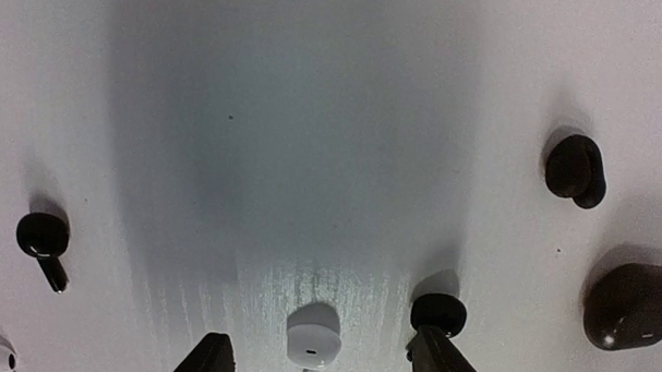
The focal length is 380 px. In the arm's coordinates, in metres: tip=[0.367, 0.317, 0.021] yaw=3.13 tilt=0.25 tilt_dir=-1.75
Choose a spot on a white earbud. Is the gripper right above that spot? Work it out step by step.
White earbud: pixel (313, 343)
Spot straight below the gripper: (316, 306)
Offset right in the picture ~ -0.001 m
Offset up in the picture ~ -0.009 m
Picture right, in the arm's axes = (cos(yaw), sin(yaw)) = (cos(3.13), sin(3.13)) = (-1.000, 0.012)
Picture up, in the arm's axes = (-sin(yaw), cos(yaw)) = (-0.012, -1.000)
Move = offset right * picture right + offset up * picture up = -0.001 * (-1.000, 0.012) + (-0.009) * (-0.012, -1.000) = (0.001, 0.009) m
New position = tip + move = (0.367, 0.317) + (0.001, 0.009) = (0.368, 0.326) m
Distance to move = sqrt(0.001**2 + 0.009**2) = 0.009 m
Lined up (within 0.02 m)? 0.009 < 0.02, so yes
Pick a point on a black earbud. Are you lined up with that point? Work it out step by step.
Black earbud: pixel (575, 177)
Spot straight below the gripper: (316, 306)
Offset right in the picture ~ 0.081 m
Offset up in the picture ~ 0.044 m
Picture right, in the arm's axes = (cos(yaw), sin(yaw)) = (cos(3.13), sin(3.13)) = (-1.000, 0.012)
Picture up, in the arm's axes = (-sin(yaw), cos(yaw)) = (-0.012, -1.000)
Move = offset right * picture right + offset up * picture up = 0.081 * (-1.000, 0.012) + 0.044 * (-0.012, -1.000) = (-0.082, -0.043) m
New position = tip + move = (0.367, 0.317) + (-0.082, -0.043) = (0.285, 0.274) m
Distance to move = sqrt((-0.082)**2 + (-0.043)**2) = 0.093 m
Lined up (within 0.02 m)? 0.093 >= 0.02, so no
